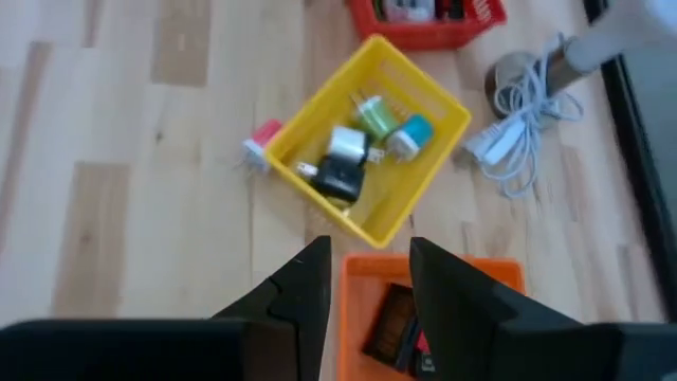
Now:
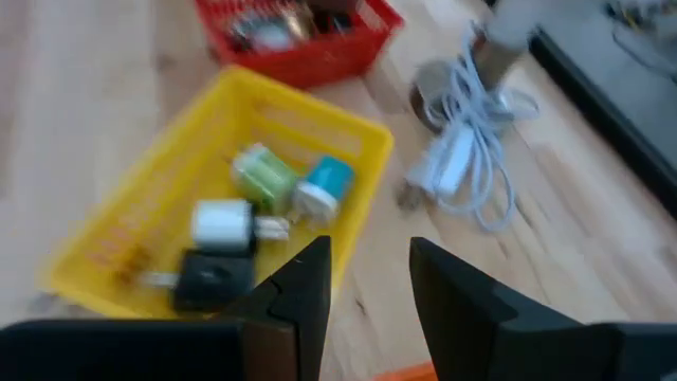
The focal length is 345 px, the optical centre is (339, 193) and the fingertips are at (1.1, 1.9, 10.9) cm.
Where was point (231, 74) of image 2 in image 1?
[374, 41]
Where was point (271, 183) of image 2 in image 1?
[378, 124]
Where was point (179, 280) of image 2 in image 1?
[317, 172]
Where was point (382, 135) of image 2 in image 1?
[464, 115]
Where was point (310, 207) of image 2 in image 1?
[399, 148]
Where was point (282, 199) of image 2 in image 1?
[384, 138]
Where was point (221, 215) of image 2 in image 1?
[348, 139]
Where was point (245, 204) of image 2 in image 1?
[363, 136]
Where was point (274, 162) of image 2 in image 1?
[383, 109]
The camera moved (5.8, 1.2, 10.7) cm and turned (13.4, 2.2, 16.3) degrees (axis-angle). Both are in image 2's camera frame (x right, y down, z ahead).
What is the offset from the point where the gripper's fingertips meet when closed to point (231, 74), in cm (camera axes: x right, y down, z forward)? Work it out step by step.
Match in image 1: (374, 41)
Lens distortion: small
Corrected for the turn = (374, 41) rotated by (-13.4, -2.2, -16.3) degrees = (329, 127)
Disparity in x = 329 - 231 = 98 px
Pixels from centre = 329 - 339 = -10 px
Depth = (focal length * move right - pixels from centre * move ahead) / disparity = (345 * 5.8 - (-10) * 10.7) / 98 = (2001 - (-107)) / 98 = 2108 / 98 = 21.5 cm
Right of the camera = (x - centre x) * depth / focal length = (231 - 339) * 21.5 / 345 = -6.7 cm
Down from the camera = (y - centre y) * depth / focal length = (74 - 193) * 21.5 / 345 = -7.4 cm
Offset = (right, down, depth) - fingertips = (-6.7, -7.4, 21.5) - (1.1, 1.9, 10.9) = (-7.8, -9.3, 10.6) cm
If I closed now, would that point be between the fingertips? no
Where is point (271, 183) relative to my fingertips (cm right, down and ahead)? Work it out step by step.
Match in image 1: (378, 124)
Lens distortion: small
Corrected for the turn = (378, 124) rotated by (-13.4, -2.2, -16.3) degrees = (355, 199)
Disparity in x = 355 - 271 = 84 px
Pixels from centre = 355 - 339 = 16 px
Depth = (focal length * move right - pixels from centre * move ahead) / disparity = (345 * 5.8 - 16 * 10.7) / 84 = (2001 - 171.2) / 84 = 1829.8 / 84 = 21.8 cm
Right of the camera = (x - centre x) * depth / focal length = (271 - 339) * 21.8 / 345 = -4.3 cm
Down from the camera = (y - centre y) * depth / focal length = (183 - 193) * 21.8 / 345 = -0.6 cm
Offset = (right, down, depth) - fingertips = (-4.3, -0.6, 21.8) - (1.1, 1.9, 10.9) = (-5.4, -2.5, 10.9) cm
If I closed now, would that point be between the fingertips? no
